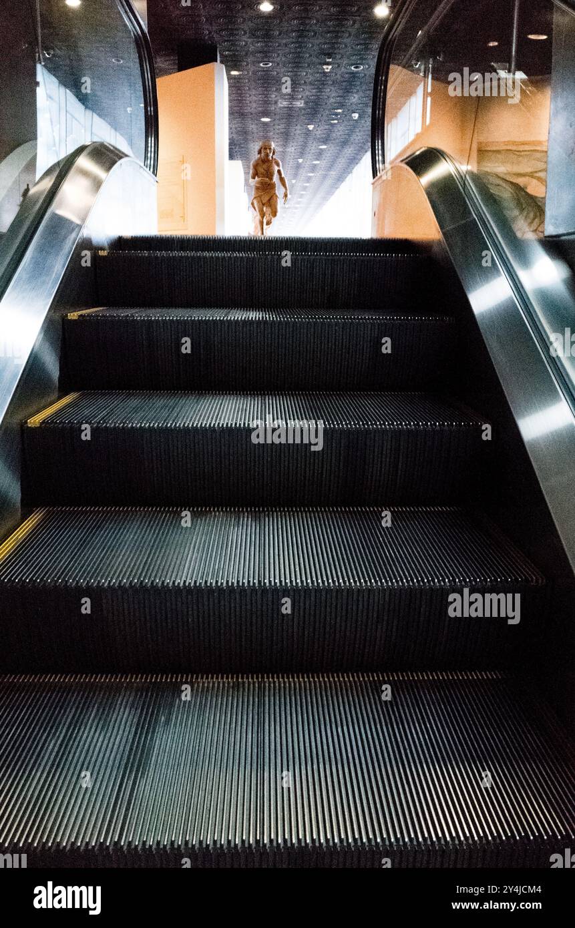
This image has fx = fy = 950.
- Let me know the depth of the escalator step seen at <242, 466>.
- 2.06 m
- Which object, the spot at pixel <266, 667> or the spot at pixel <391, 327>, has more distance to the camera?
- the spot at pixel <391, 327>
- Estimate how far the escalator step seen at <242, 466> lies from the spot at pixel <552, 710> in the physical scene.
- 0.80 m
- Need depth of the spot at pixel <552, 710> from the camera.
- 1.82 m
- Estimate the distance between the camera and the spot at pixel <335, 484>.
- 2.06 m
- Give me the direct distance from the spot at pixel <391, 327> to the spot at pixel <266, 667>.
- 0.85 m
